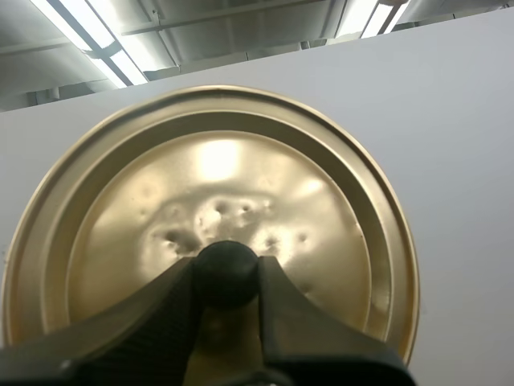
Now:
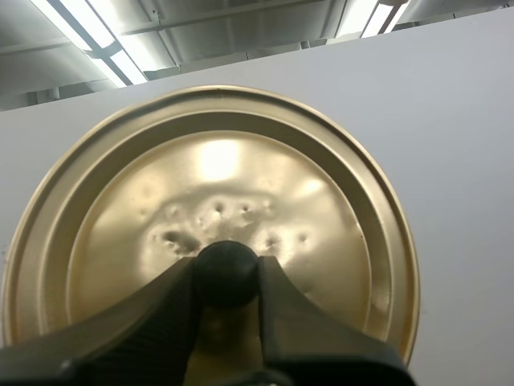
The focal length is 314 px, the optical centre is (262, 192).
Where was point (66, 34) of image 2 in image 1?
[66, 35]
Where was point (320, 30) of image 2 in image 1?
[320, 30]
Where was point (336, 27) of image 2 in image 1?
[335, 27]
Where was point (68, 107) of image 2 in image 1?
[68, 107]
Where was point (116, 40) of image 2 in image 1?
[115, 40]
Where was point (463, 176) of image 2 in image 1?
[463, 176]
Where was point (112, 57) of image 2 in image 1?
[111, 57]
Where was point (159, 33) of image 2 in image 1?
[159, 33]
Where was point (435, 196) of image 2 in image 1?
[436, 197]
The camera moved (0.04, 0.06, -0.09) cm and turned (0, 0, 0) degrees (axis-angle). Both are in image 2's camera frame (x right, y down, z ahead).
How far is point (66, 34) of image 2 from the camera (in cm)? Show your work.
Match in image 1: (66, 35)
Lens distortion: small
Without the rotation = (66, 35) rotated by (0, 0, 0) degrees = (66, 35)
Parallax in y = 35 − 34 = 1 px, too small to triangulate
Estimated depth ≈ 177.9 cm
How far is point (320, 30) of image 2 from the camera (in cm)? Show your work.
Match in image 1: (320, 30)
Lens distortion: small
Without the rotation = (320, 30) rotated by (0, 0, 0) degrees = (320, 30)
Parallax in x = 320 − 320 = 0 px, too small to triangulate
Estimated depth ≈ 189.6 cm
